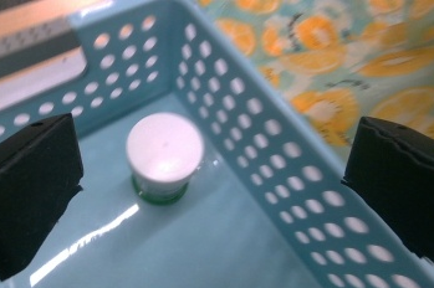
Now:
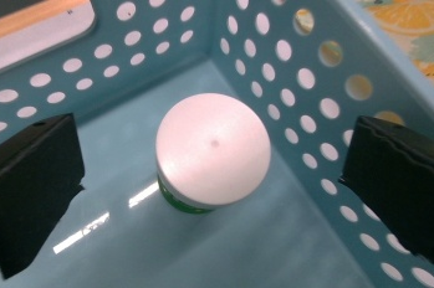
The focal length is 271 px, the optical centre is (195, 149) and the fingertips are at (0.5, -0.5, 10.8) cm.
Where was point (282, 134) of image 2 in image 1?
[224, 144]
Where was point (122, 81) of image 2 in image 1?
[105, 109]
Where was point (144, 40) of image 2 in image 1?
[121, 79]
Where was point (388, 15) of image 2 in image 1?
[296, 60]
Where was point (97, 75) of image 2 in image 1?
[87, 104]
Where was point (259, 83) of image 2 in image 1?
[204, 108]
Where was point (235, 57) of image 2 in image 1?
[187, 90]
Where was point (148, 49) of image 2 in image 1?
[124, 85]
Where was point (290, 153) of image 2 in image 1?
[230, 158]
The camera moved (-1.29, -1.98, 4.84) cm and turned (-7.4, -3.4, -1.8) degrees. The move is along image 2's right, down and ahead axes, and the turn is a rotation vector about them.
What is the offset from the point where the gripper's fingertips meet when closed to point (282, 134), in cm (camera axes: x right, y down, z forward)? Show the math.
Same point in image 1: (224, 144)
Lens distortion: small
Corrected for the turn = (224, 144) rotated by (7.4, 3.4, 1.8) degrees = (242, 110)
Shift in x = 242 − 282 = -40 px
Pixels from centre = 242 − 195 = 47 px
Depth = (focal length × move right − pixels from centre × move ahead) ÷ shift = (271 × (-1.29) − 47 × 4.84) ÷ (-40) = (-349.59 − 227.48) ÷ (-40) = -577.07 ÷ (-40) = 14.4 cm
Right of the camera = (x − centre x) × depth ÷ focal length = (282 − 195) × 14.4 ÷ 271 = 4.6 cm
Down from the camera = (y − centre y) × depth ÷ focal length = (134 − 149) × 14.4 ÷ 271 = -0.8 cm
Offset = (right, down, depth) − fingertips = (4.6, -0.8, 14.4) − (0.5, -0.5, 10.8) = (4.1, -0.3, 3.6) cm
If I closed now, would that point be between the fingertips? no
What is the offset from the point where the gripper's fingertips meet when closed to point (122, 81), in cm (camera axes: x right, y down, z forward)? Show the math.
Same point in image 1: (105, 109)
Lens distortion: small, but the point shifts too little to triangulate reliably
Depth ≈ 14.6 cm
Right of the camera = (x − centre x) × depth ÷ focal length = (122 − 195) × 14.6 ÷ 271 = -3.9 cm
Down from the camera = (y − centre y) × depth ÷ focal length = (81 − 149) × 14.6 ÷ 271 = -3.7 cm
Offset = (right, down, depth) − fingertips = (-3.9, -3.7, 14.6) − (0.5, -0.5, 10.8) = (-4.4, -3.2, 3.8) cm
If I closed now, would that point be between the fingertips? no
